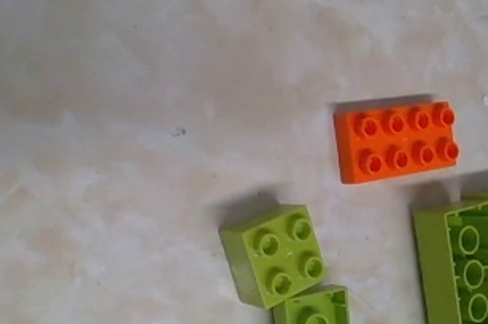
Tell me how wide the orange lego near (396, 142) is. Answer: Maybe 32 mm.
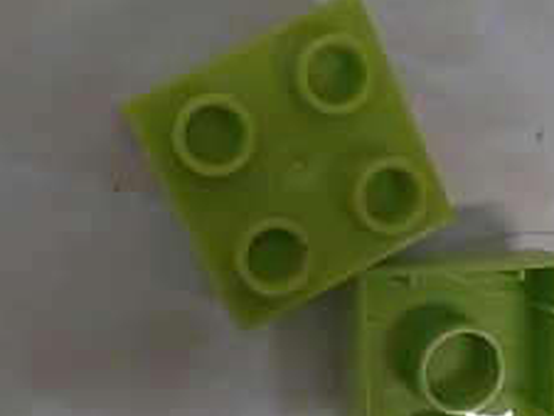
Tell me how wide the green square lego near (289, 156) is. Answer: Maybe 31 mm.
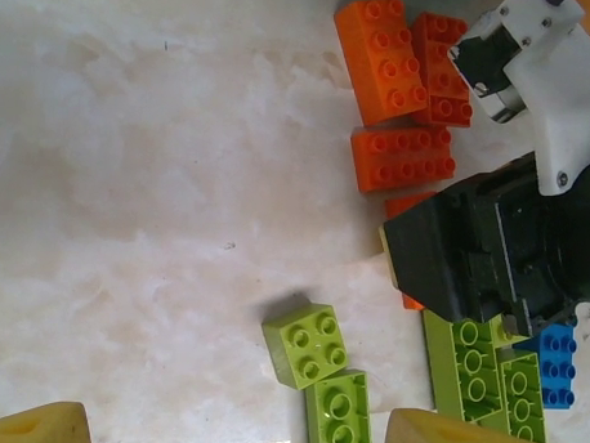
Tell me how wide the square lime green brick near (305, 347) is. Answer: Maybe 36 mm.
